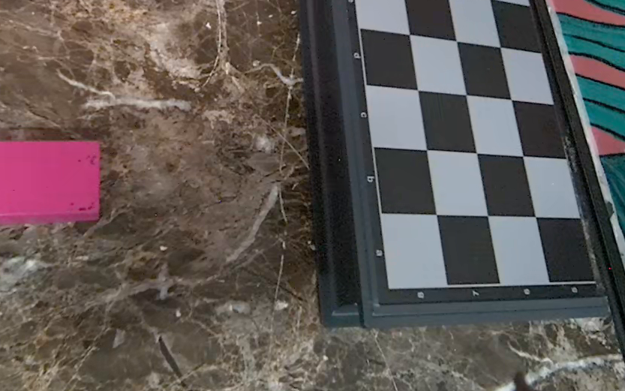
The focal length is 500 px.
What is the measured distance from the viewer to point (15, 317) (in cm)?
18.6

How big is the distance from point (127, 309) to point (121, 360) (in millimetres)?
18

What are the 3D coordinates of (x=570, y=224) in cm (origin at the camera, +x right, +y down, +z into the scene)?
(12.2, 1.1, 26.7)

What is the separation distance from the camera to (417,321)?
22.2 cm

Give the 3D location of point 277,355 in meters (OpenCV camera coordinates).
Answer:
(-0.017, 0.063, 0.229)

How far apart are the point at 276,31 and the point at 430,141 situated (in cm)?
9.5

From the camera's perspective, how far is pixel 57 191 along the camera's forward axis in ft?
0.61

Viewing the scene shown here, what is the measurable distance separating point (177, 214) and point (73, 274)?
48 mm

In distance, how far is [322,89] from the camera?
0.25 meters

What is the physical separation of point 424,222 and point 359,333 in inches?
2.28

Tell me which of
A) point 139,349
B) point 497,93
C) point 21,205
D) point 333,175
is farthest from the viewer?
point 497,93

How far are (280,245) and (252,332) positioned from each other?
0.04 m

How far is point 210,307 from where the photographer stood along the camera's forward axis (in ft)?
0.72

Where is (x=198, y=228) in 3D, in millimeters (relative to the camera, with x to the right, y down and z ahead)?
(-52, 13, 224)

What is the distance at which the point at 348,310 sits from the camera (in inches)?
9.28

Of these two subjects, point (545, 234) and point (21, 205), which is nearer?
point (21, 205)

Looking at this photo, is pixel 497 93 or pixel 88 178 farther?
pixel 497 93

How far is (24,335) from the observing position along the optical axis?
0.613 ft

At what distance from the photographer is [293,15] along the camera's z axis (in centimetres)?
26.9

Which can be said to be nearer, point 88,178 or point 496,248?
point 88,178

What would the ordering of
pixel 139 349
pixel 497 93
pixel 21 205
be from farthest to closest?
pixel 497 93 > pixel 139 349 > pixel 21 205

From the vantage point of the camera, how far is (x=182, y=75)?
23.4cm

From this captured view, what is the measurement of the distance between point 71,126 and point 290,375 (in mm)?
138
